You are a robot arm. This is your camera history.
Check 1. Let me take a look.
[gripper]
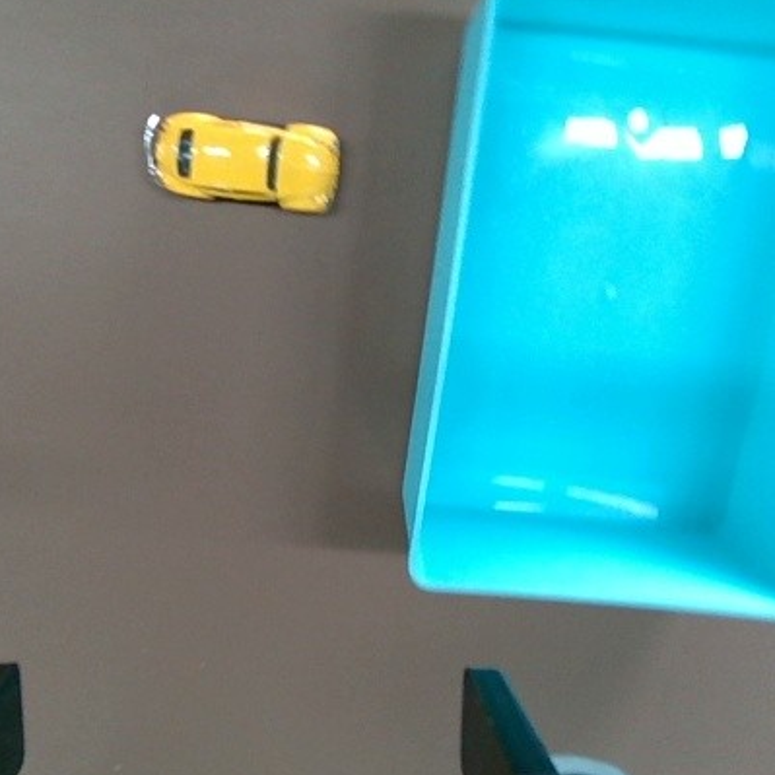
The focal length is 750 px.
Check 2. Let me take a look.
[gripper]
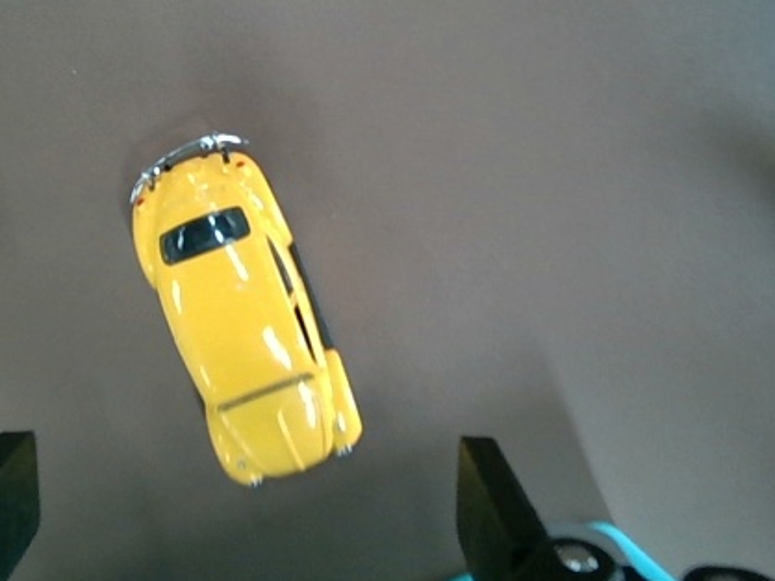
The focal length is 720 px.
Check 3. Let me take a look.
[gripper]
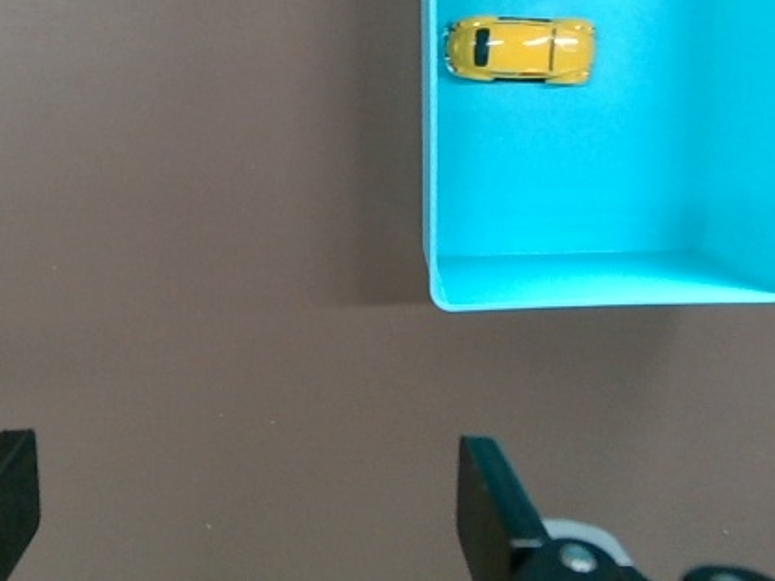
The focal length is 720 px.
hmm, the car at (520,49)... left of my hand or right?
With respect to the fingers, the car at (520,49) is located on the right.
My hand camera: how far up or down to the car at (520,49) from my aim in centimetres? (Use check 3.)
In end-effector coordinates, the vertical delta from the gripper's pointing axis to the car at (520,49) is 11.9 centimeters up.
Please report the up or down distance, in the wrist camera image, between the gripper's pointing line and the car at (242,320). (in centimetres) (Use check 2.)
The up/down move of the end effector in its own frame that lines it up with the car at (242,320) is 1.6 centimeters up.
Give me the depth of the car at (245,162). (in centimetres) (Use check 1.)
The range from the camera to the car at (245,162) is 42.3 centimeters.
